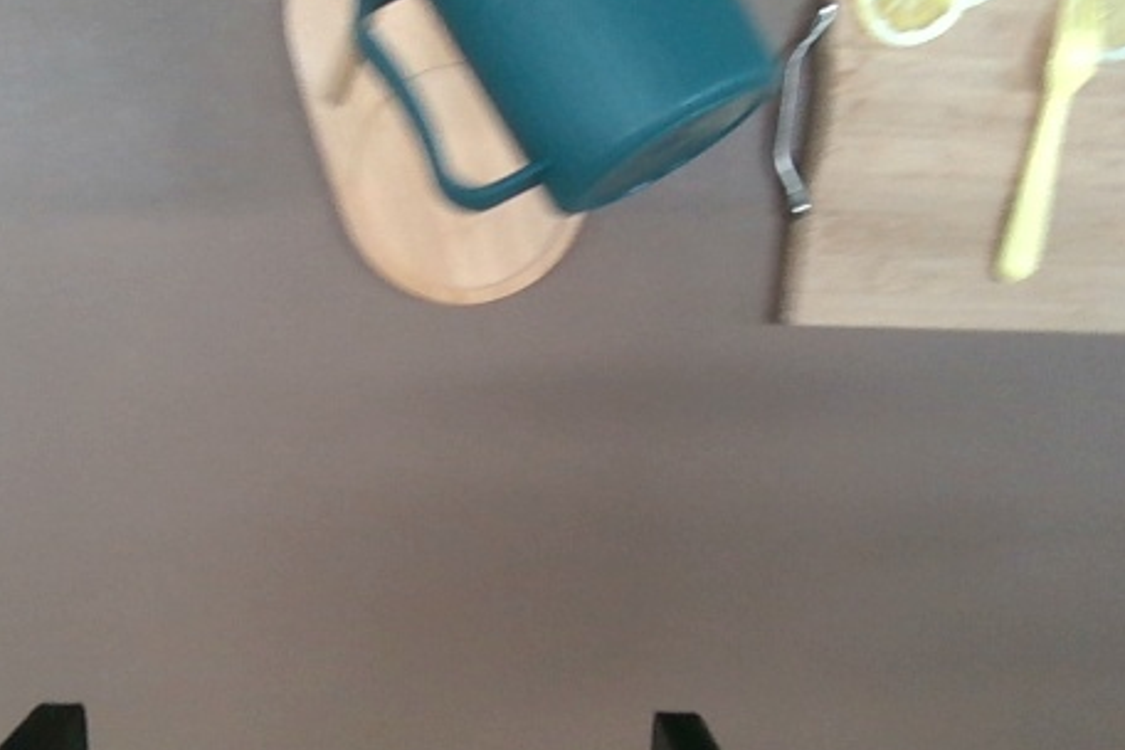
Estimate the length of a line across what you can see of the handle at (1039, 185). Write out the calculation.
Actual span ≈ 10.8 cm
Edges: (1012, 282), (1066, 90)
Span in the image = √((1066 − 1012)² + (282 − 90)²) = 199 px
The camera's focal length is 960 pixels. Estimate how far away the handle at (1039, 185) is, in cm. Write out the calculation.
Depth = focal length × actual span / span in the image = 960 × 10.8 / 199 = 52.1 cm
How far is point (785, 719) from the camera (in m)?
0.639
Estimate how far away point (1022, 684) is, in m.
0.653
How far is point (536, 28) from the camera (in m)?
0.254
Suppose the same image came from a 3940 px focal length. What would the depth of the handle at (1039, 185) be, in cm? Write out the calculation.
Depth = focal length × actual span / span in the image = 3940 × 10.8 / 199 = 213.8 cm
